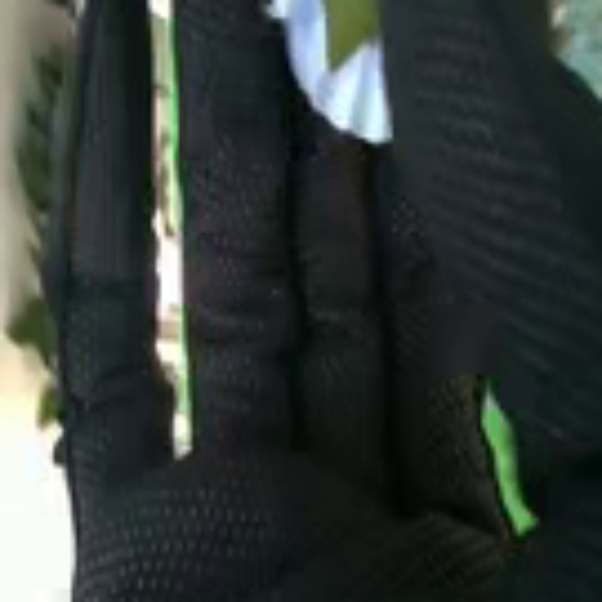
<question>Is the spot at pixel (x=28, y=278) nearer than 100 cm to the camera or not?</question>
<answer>no</answer>
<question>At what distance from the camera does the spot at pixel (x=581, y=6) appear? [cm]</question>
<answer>16.6</answer>
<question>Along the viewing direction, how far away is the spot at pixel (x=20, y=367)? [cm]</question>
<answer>275.1</answer>
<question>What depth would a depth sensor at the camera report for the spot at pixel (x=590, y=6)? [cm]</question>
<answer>16.6</answer>
